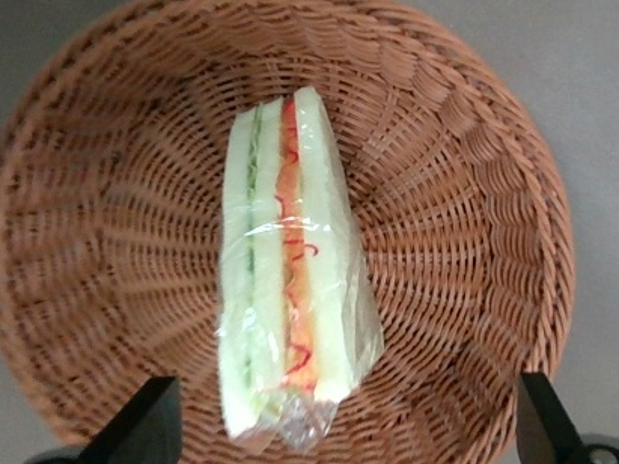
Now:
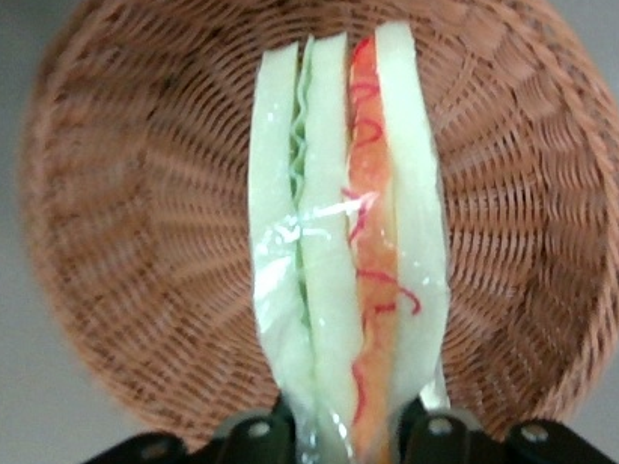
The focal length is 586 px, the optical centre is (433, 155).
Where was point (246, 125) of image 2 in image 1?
[195, 187]
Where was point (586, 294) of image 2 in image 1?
[534, 287]
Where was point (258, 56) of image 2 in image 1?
[196, 120]
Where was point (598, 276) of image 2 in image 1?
[541, 268]
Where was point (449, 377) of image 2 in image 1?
[428, 395]
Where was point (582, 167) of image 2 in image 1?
[507, 171]
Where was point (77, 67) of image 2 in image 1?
[26, 156]
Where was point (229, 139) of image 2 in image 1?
[181, 202]
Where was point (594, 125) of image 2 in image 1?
[507, 131]
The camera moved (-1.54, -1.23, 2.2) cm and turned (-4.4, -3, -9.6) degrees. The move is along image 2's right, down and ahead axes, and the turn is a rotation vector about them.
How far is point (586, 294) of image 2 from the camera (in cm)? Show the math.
In image 1: (534, 287)
Lens distortion: small
Without the rotation = (534, 287) rotated by (4.4, 3, 9.6) degrees = (544, 259)
Parallax in x = 544 - 586 = -42 px
Pixels from centre = 544 - 433 = 111 px
Depth = (focal length × move right - pixels from centre × move ahead) / parallax = (586 × (-1.54) - 111 × 2.2) / (-42) = (-902.44 - 244.2) / (-42) = -1146.64 / (-42) = 27.3 cm
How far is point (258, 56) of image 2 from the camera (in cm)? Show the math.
In image 1: (196, 120)
Lens distortion: small
Without the rotation = (196, 120) rotated by (4.4, 3, 9.6) degrees = (241, 40)
Parallax in x = 241 - 258 = -17 px
Pixels from centre = 241 - 433 = -192 px
Depth = (focal length × move right - pixels from centre × move ahead) / parallax = (586 × (-1.54) - (-192) × 2.2) / (-17) = (-902.44 - (-422.4)) / (-17) = -480.04 / (-17) = 28.2 cm
